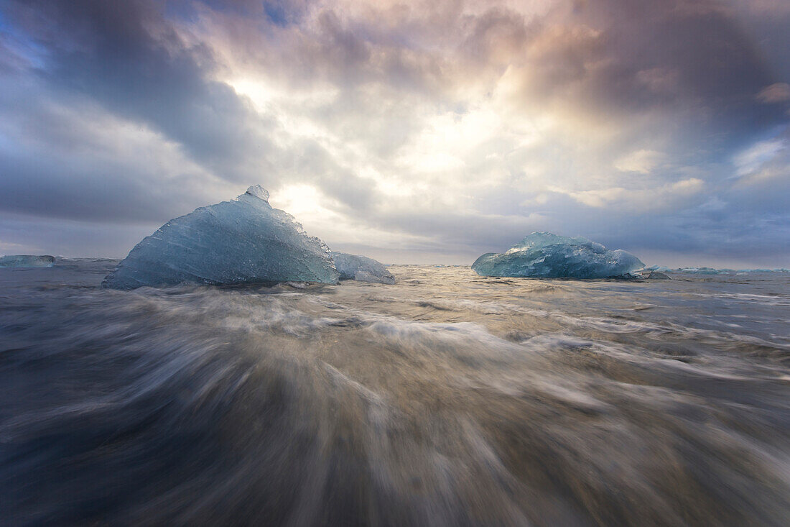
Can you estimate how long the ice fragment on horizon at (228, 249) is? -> Probably 8.0 feet.
